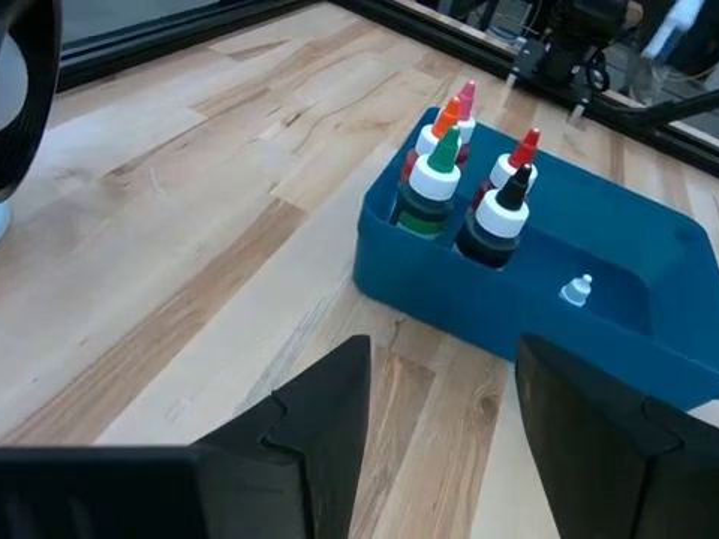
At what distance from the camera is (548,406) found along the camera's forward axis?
8.3 cm

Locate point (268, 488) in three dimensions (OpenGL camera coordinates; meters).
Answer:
(-0.009, -0.022, -0.050)

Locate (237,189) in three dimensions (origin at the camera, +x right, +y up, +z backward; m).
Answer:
(-0.091, 0.060, -0.376)

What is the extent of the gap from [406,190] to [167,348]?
15.8 cm

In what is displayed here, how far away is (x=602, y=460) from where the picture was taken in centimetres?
6.5

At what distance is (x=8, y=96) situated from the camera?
0.237m

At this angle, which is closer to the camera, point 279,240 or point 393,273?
point 393,273

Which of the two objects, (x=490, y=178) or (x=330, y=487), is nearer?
(x=330, y=487)

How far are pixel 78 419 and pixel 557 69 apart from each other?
701mm

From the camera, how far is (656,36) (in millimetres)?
286

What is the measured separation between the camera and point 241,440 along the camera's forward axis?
6.3 centimetres

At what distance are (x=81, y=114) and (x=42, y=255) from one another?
156 millimetres

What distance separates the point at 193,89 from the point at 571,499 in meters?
0.479

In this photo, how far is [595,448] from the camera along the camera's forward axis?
67mm

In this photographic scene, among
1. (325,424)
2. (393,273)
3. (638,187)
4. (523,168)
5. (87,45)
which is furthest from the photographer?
(638,187)

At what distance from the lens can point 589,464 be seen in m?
0.069

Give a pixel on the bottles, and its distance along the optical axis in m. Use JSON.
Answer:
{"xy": [432, 183], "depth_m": 0.271}

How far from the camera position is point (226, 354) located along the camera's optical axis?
0.900ft
